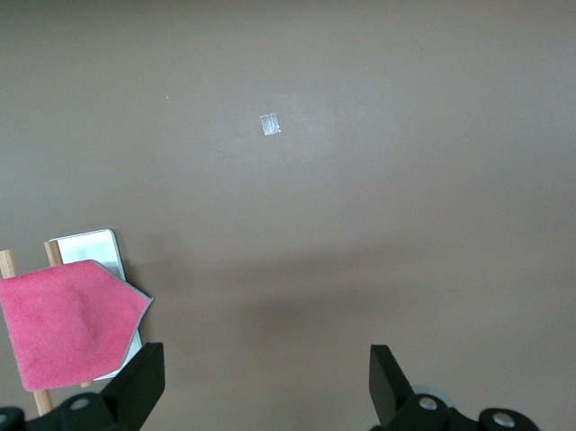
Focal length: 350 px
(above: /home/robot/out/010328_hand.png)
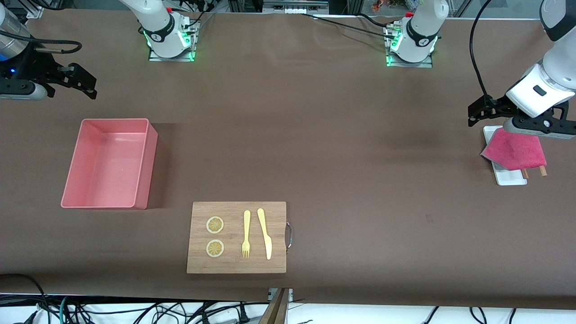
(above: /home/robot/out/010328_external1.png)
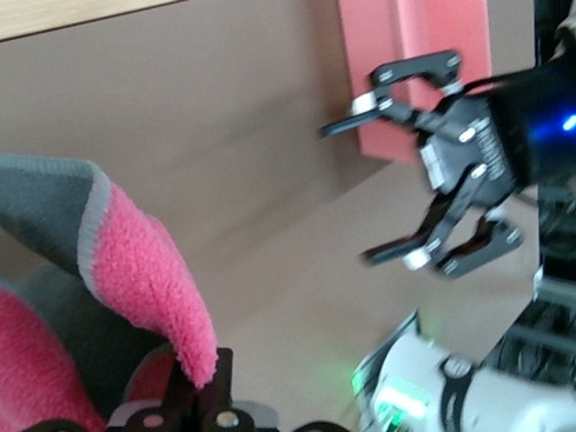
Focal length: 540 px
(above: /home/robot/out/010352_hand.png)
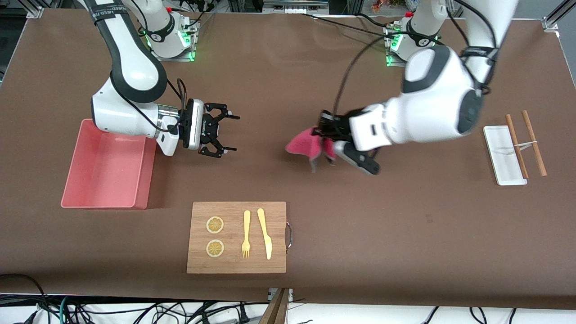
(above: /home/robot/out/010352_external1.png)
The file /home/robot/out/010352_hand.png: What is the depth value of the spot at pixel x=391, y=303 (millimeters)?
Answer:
about 985 millimeters
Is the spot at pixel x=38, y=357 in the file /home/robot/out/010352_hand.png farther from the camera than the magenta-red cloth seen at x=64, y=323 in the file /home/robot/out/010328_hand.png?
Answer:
no
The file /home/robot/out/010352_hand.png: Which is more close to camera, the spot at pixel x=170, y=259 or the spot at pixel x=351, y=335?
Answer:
the spot at pixel x=170, y=259
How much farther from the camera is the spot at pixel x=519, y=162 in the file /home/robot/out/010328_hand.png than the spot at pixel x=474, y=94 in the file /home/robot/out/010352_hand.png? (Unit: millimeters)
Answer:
127 millimeters
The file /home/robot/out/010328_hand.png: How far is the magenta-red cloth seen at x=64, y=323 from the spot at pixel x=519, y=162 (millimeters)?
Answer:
about 684 millimeters
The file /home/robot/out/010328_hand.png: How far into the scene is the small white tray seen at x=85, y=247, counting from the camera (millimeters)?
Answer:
about 549 millimeters
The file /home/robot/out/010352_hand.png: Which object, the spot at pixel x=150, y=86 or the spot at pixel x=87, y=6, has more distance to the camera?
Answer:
the spot at pixel x=150, y=86
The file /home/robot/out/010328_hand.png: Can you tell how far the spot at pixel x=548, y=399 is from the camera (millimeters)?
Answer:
about 565 millimeters
